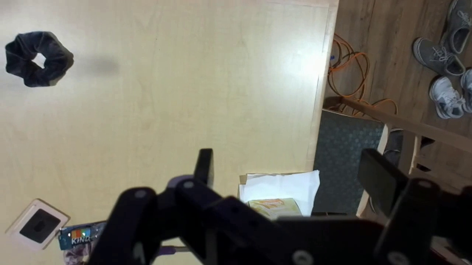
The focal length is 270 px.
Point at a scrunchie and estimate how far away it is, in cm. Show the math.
Location: (57, 60)
Edges: (18, 76), (57, 38)
Size in the image = √((57 − 18)² + (76 − 38)²) = 54 px
Real size ≈ 10.1 cm
Distance = focal length × real size / size in the image = 270 × 10.1 / 54 = 50.5 cm
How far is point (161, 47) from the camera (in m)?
0.532
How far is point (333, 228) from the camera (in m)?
0.092
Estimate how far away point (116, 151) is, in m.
0.583
